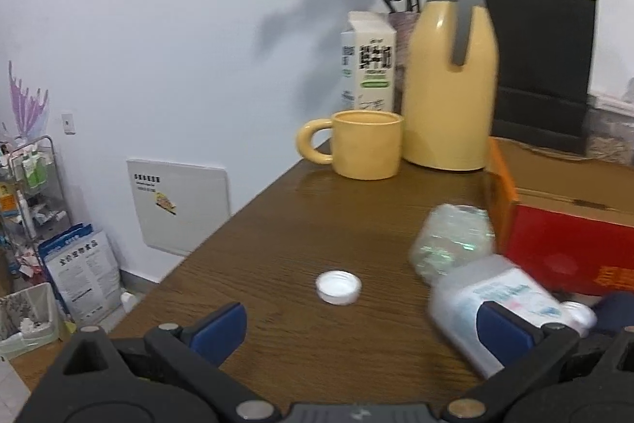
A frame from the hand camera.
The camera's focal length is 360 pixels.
Question: For a two-finger grasp, how wide is the yellow mug (cm)? Answer in a sentence.
Answer: It measures about 14.4 centimetres.

Question: Depth of the yellow mug from the viewer (cm)? Answer in a sentence.
Answer: The yellow mug sits about 45.2 centimetres away.

Question: At what distance from the camera does the milk carton at <368, 39> appear (cm)? Tell me briefly.
Answer: Approximately 54.7 centimetres.

Question: Length of the straight line joining the yellow jug at <451, 73> and the milk carton at <368, 39> (cm)? Answer in a sentence.
Answer: I get 17.1 centimetres.

Question: how far away is the yellow jug from the camera in this shot
In cm, please. Answer in a sentence.
Answer: I'd say 46.0 centimetres.

